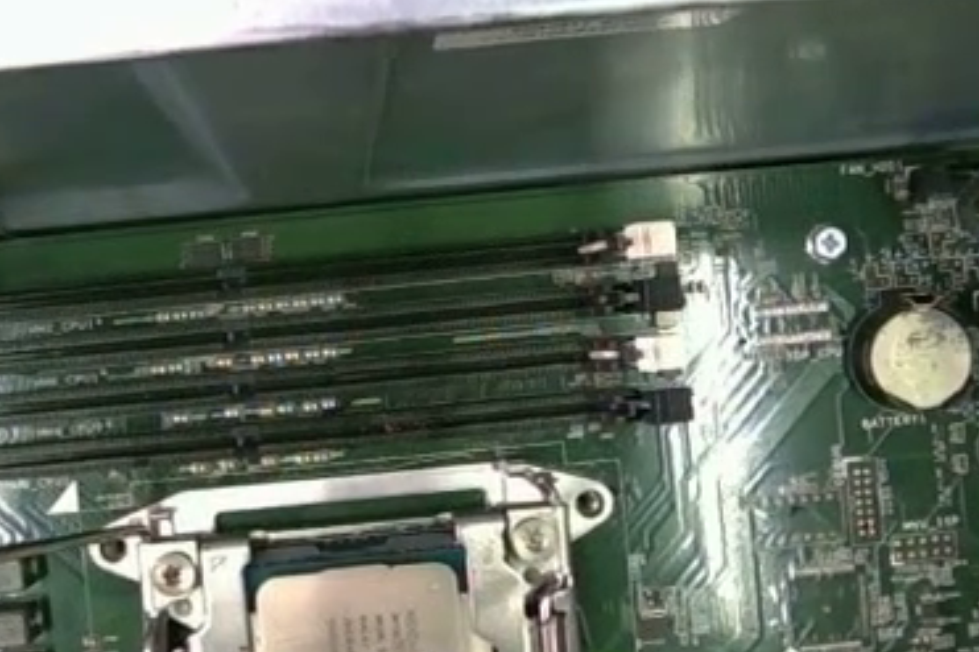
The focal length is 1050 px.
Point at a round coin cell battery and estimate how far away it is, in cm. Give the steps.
Pixel: (911, 355)
Endpoints: (853, 356), (975, 356)
Span in the image = 975 - 853 = 122 px
Actual span ≈ 2.3 cm
Distance = focal length * actual span / span in the image = 1050 * 2.3 / 122 = 19.8 cm
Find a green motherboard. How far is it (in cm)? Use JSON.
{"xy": [814, 550], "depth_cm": 20.9}
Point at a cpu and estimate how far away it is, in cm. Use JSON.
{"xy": [333, 642], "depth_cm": 20.0}
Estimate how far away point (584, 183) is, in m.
0.20
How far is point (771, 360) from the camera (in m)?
0.21
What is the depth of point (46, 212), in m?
0.20
